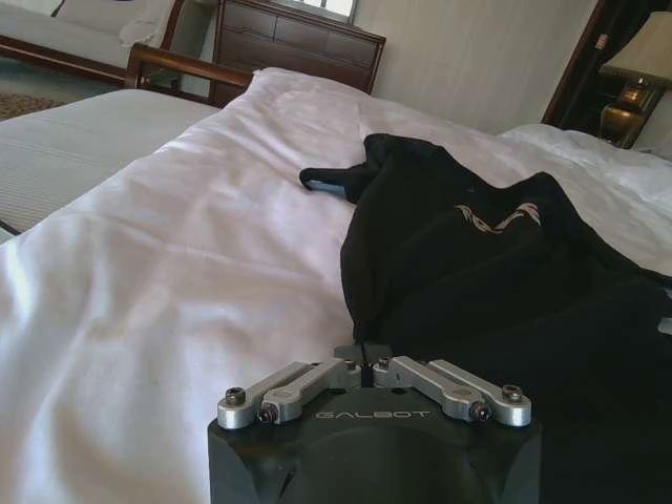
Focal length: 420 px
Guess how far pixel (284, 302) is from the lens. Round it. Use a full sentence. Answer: In camera coordinates, pixel (284, 302) has a depth of 30 cm.
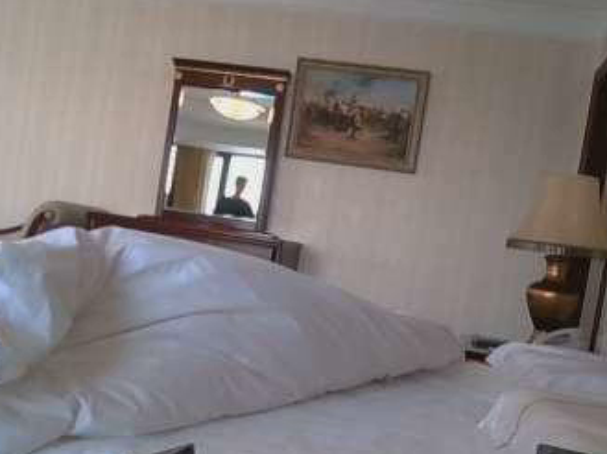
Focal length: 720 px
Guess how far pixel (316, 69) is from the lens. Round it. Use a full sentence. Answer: In camera coordinates, pixel (316, 69) has a depth of 444 cm.
